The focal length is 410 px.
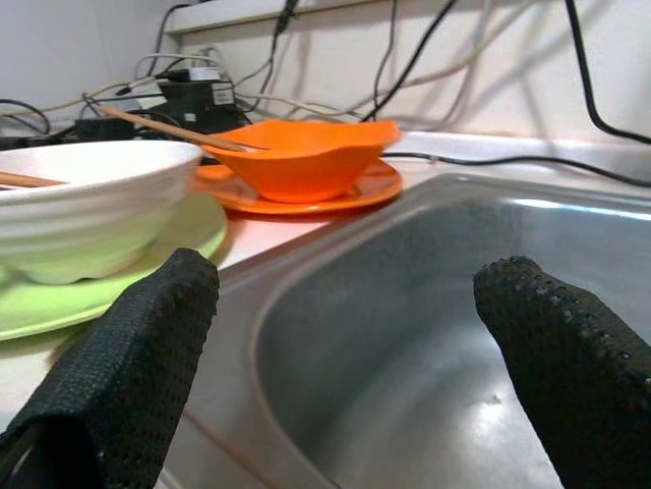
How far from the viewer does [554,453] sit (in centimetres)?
7.6

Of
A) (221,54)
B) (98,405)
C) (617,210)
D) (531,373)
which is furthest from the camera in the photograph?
(221,54)

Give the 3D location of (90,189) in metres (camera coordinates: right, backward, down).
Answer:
(-0.109, -0.189, -0.023)

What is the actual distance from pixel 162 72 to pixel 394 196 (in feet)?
1.800

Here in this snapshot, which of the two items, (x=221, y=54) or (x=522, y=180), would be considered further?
(x=221, y=54)

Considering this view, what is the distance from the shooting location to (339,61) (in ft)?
1.979

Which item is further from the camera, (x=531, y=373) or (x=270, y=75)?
(x=270, y=75)

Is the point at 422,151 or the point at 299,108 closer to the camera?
the point at 422,151

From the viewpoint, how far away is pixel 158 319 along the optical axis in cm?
6.9

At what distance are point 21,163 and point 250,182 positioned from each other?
0.541ft

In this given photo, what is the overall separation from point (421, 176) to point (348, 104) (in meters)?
0.216

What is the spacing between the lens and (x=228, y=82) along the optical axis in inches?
28.19

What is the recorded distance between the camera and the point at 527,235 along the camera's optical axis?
15.66 inches

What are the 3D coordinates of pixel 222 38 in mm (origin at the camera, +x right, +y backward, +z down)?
(-194, -766, -379)

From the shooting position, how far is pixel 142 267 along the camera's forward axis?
24.4cm

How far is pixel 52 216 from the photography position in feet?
0.619

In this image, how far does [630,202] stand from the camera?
361 millimetres

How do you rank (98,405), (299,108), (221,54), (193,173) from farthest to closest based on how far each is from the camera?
(221,54), (299,108), (193,173), (98,405)

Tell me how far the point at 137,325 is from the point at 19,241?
173mm

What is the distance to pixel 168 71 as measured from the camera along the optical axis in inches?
28.27

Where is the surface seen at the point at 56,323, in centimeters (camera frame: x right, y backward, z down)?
(-11.4, -17.2, 3.6)

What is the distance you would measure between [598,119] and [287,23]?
396 millimetres

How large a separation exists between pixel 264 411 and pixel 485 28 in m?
0.485
